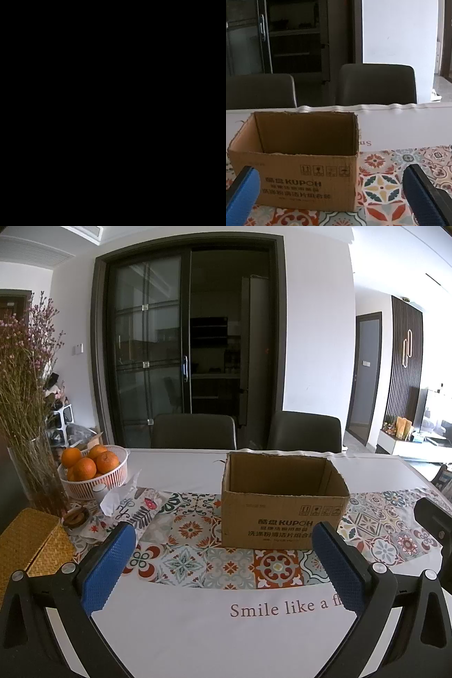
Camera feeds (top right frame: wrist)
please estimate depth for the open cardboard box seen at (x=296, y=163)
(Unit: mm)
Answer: ~353 mm
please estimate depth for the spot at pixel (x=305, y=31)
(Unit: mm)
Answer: ~3294 mm
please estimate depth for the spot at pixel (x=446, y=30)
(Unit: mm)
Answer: ~3369 mm
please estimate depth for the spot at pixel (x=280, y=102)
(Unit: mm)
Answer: ~889 mm
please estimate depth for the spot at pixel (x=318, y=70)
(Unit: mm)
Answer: ~3503 mm
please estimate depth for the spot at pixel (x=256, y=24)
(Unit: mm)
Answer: ~1564 mm
